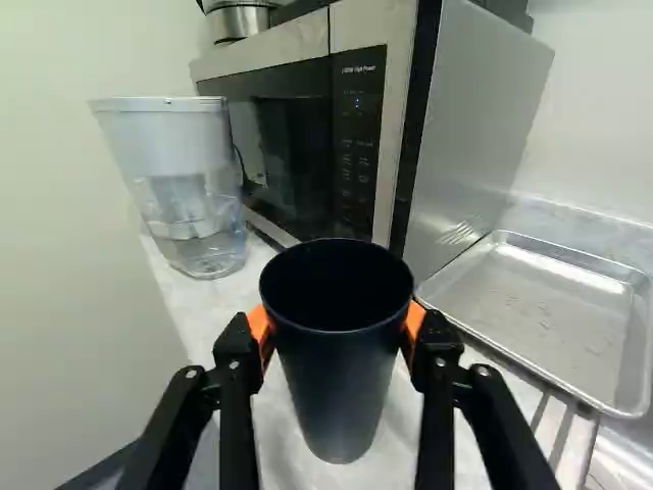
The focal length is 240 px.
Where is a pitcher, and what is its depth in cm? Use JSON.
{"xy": [189, 168], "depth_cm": 31.7}
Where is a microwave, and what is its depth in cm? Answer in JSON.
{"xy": [440, 133], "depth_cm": 21.6}
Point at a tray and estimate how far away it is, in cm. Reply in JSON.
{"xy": [541, 305], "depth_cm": 34.0}
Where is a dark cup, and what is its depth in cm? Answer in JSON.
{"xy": [343, 388], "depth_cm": 12.5}
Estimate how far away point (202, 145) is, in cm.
30.5
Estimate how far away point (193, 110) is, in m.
0.284
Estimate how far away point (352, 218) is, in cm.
26.7
